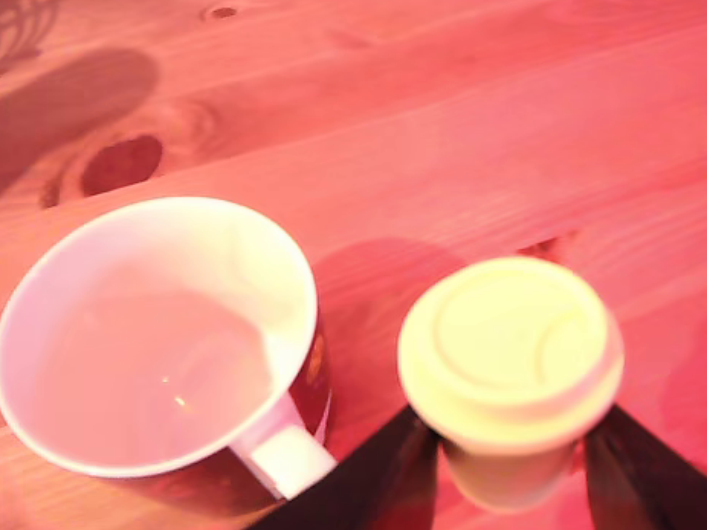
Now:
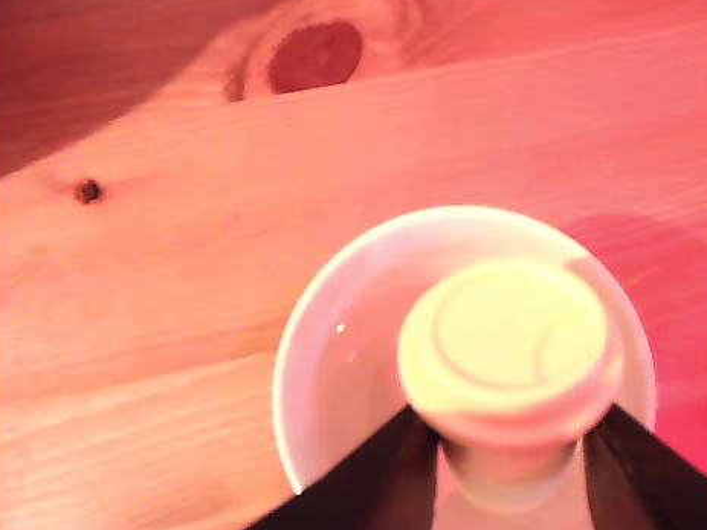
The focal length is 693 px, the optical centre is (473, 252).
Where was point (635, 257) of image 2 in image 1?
[401, 279]
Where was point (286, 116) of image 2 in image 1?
[94, 212]
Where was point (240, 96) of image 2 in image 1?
[55, 203]
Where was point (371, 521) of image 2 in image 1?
on the gripper
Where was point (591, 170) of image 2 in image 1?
[361, 218]
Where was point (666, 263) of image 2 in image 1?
[427, 280]
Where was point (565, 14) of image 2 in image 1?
[335, 108]
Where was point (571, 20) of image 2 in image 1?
[340, 111]
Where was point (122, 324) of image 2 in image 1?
out of view
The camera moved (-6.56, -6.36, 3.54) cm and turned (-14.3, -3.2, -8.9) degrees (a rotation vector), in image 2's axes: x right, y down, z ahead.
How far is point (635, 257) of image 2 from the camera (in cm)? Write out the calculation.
Same point in image 1: (401, 279)
Lens distortion: small
Without the rotation = (401, 279) rotated by (14.3, 3.2, 8.9) degrees = (449, 96)
Shift in x = 449 − 635 = -186 px
Pixels from centre = 449 − 473 = -24 px
Depth = (focal length × move right − pixels from centre × move ahead) ÷ shift = (693 × (-6.56) − (-24) × 3.54) ÷ (-186) = (-4546.08 − (-84.96)) ÷ (-186) = -4461.12 ÷ (-186) = 24.0 cm
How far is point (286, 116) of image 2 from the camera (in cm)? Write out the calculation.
Same point in image 1: (94, 212)
Lens distortion: small
Without the rotation = (94, 212) rotated by (14.3, 3.2, 8.9) degrees = (148, -22)
Shift in x = 148 − 286 = -138 px
Pixels from centre = 148 − 473 = -325 px
Depth = (focal length × move right − pixels from centre × move ahead) ÷ shift = (693 × (-6.56) − (-325) × 3.54) ÷ (-138) = (-4546.08 − (-1150.5)) ÷ (-138) = -3395.58 ÷ (-138) = 24.6 cm
